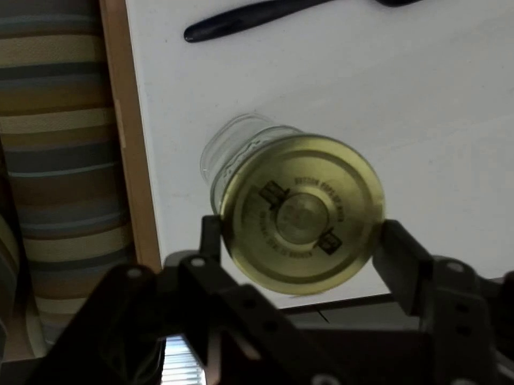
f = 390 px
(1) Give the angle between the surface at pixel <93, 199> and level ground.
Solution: 10°
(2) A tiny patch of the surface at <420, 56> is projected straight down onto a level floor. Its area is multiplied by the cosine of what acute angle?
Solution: 0°
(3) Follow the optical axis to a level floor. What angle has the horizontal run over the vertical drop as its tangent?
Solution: 20°
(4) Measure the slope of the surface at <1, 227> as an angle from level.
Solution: 83°
